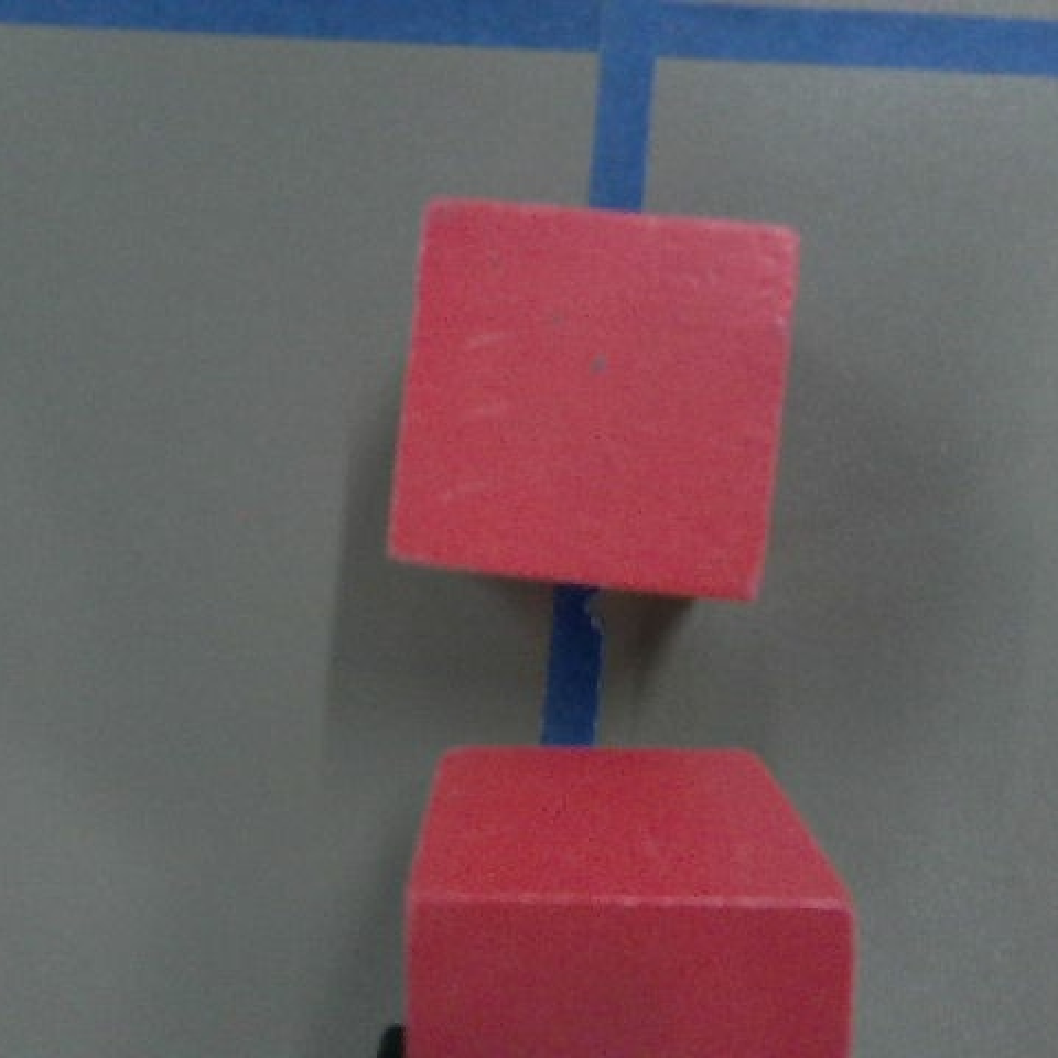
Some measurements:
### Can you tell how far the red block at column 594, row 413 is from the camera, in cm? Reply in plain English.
The red block at column 594, row 413 sits about 13.6 cm away.

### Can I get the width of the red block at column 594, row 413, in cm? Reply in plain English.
5.0 cm or so.

